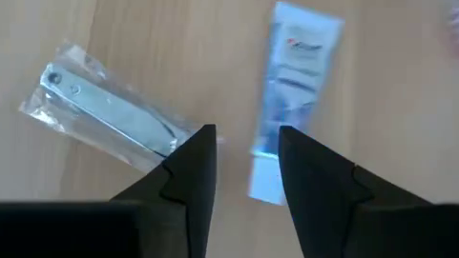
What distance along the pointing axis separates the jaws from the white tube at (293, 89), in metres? 0.039
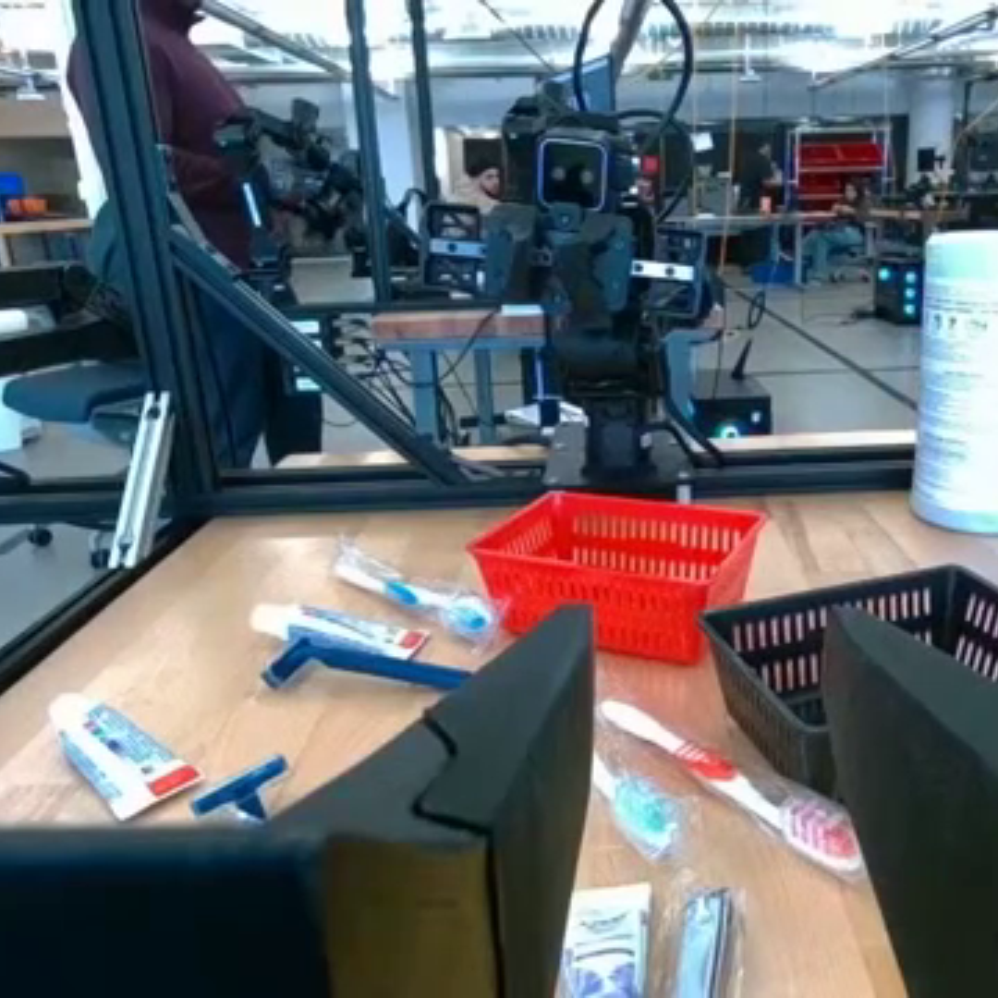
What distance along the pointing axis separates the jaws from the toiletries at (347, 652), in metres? 0.338
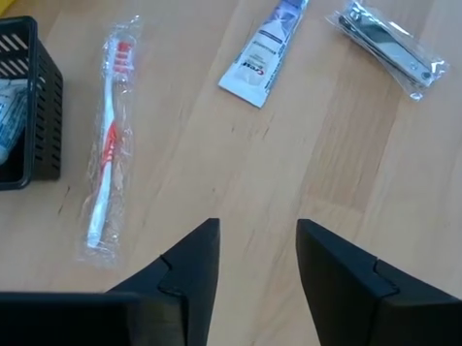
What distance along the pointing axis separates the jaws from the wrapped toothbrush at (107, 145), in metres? 0.129
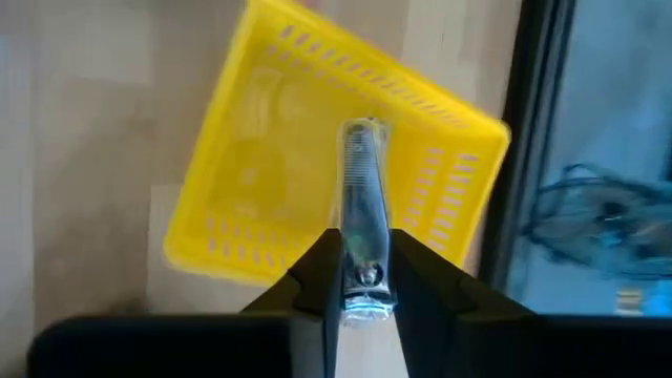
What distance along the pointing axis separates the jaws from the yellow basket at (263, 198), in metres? 0.083
